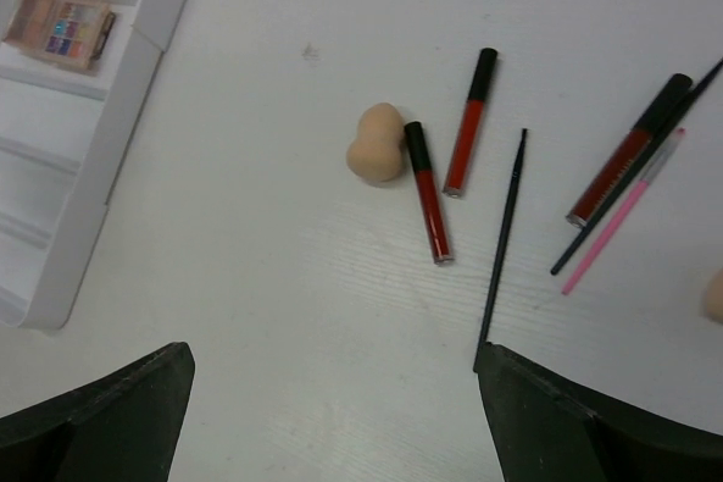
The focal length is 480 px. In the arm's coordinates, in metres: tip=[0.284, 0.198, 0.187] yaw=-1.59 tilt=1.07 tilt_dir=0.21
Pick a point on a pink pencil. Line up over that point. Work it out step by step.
Pink pencil: pixel (657, 162)
Where the gripper would land: (445, 362)
Offset right in the image ≈ 0.132 m
Offset up in the image ≈ 0.117 m
Image right, in the arm's axes = (cos(yaw), sin(yaw)) = (cos(-1.59), sin(-1.59)) = (-0.019, -1.000)
Image up, in the arm's axes = (-sin(yaw), cos(yaw)) = (1.000, -0.019)
Move = offset right · image right + offset up · image up = 0.132 · (-0.019, -1.000) + 0.117 · (1.000, -0.019) = (0.114, -0.134) m
Goal = tip + move = (0.284, 0.198) + (0.114, -0.134) = (0.398, 0.064) m
Distance to move = √(0.114² + (-0.134)²) = 0.176 m
Lined up already (within 0.02 m)? 0.176 ≥ 0.02, so no
